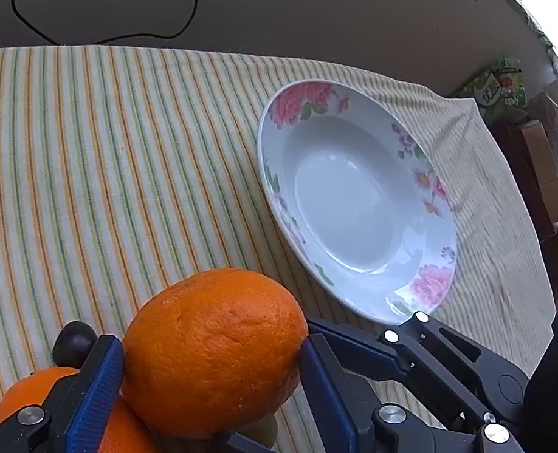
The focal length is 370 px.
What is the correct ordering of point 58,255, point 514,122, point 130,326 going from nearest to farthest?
point 130,326, point 58,255, point 514,122

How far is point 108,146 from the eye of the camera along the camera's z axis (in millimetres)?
187

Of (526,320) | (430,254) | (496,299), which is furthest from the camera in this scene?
(526,320)

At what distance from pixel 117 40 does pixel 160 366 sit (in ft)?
1.482

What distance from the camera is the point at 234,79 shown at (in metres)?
0.262

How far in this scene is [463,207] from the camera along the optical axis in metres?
0.372

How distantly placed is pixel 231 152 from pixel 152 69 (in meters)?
0.081

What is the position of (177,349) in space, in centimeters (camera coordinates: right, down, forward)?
(-3.0, 3.8, 10.8)

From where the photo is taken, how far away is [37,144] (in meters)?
0.166

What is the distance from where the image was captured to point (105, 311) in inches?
6.20

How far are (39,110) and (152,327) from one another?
0.490 ft

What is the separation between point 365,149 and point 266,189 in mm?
129

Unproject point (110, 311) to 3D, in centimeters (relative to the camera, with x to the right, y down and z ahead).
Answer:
(-7.8, 4.0, 15.9)

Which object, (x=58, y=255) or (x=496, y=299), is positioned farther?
(x=496, y=299)

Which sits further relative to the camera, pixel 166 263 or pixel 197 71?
pixel 197 71

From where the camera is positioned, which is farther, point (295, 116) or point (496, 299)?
point (496, 299)

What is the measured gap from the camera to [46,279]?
0.485 feet

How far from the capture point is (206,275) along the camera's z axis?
0.133 metres

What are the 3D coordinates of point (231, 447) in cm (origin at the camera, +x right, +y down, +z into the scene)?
(-1.3, 7.0, 10.4)

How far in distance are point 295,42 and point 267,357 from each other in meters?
0.556

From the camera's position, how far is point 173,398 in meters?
0.105

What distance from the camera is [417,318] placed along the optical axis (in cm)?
17.6

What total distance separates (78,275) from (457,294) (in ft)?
0.973
